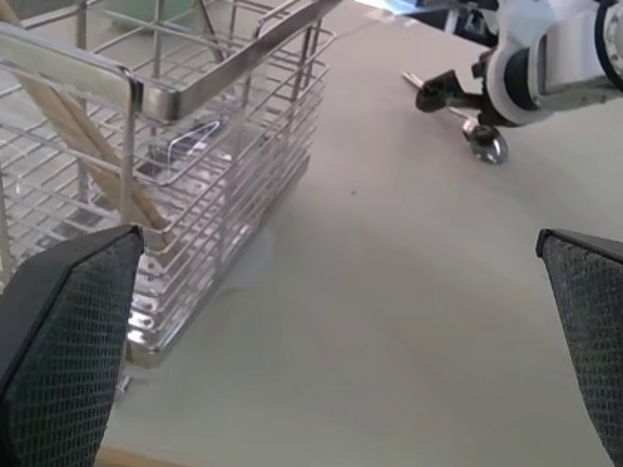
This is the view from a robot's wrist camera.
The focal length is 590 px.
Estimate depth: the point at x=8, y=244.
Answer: Maybe 24.2 cm.
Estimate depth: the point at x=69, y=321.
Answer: Maybe 7.0 cm.
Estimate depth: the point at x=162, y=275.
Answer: Maybe 24.8 cm.
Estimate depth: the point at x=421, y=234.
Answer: Maybe 38.2 cm.
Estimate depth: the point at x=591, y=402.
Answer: Maybe 9.0 cm.
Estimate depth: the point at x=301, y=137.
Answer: Maybe 35.4 cm.
